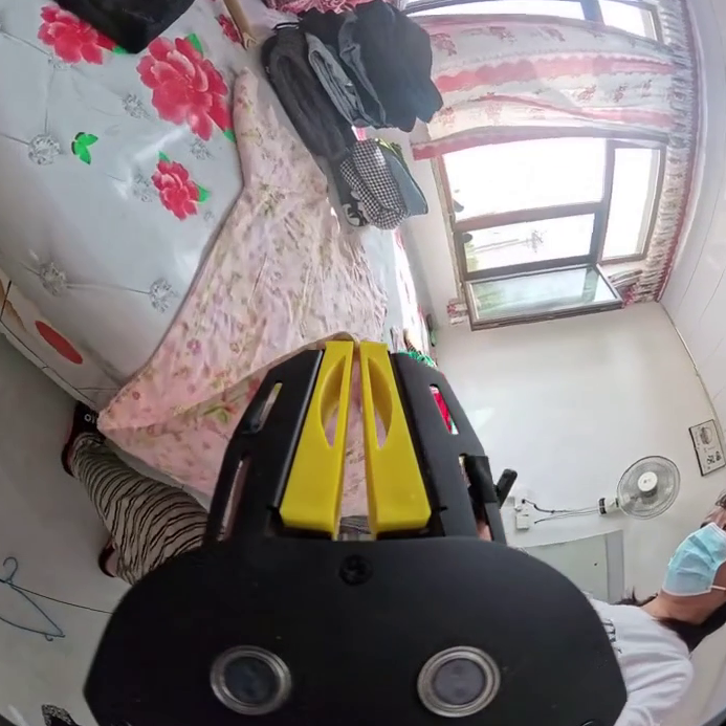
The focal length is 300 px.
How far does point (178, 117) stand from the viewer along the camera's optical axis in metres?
0.255

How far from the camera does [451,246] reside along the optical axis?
7.181 feet

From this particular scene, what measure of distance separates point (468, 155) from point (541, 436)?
2.185 metres

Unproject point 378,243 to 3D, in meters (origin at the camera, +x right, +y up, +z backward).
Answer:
(0.072, 0.537, -1.262)

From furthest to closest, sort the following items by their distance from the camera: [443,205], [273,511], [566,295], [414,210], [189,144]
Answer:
1. [566,295]
2. [443,205]
3. [414,210]
4. [189,144]
5. [273,511]

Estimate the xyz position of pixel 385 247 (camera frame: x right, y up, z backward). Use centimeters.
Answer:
(10.8, 56.1, -137.0)

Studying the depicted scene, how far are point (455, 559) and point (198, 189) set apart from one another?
17.00 inches

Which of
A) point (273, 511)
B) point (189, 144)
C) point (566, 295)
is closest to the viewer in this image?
point (273, 511)

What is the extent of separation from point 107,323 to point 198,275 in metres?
0.123

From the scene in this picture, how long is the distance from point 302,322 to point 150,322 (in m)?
0.305

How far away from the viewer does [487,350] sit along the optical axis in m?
2.600

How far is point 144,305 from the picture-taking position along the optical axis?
235 mm

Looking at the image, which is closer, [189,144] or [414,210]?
[189,144]

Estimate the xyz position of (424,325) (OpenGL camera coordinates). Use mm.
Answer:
(543, 328, -2541)

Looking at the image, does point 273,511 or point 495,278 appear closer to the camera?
point 273,511

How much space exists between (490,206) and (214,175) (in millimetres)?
2369

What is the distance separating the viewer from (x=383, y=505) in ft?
0.220

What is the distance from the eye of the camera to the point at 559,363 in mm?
2265

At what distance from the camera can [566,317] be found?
2.380 m

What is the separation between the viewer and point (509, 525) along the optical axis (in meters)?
1.766

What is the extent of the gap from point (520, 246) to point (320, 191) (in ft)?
7.648

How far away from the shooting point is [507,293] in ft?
8.393
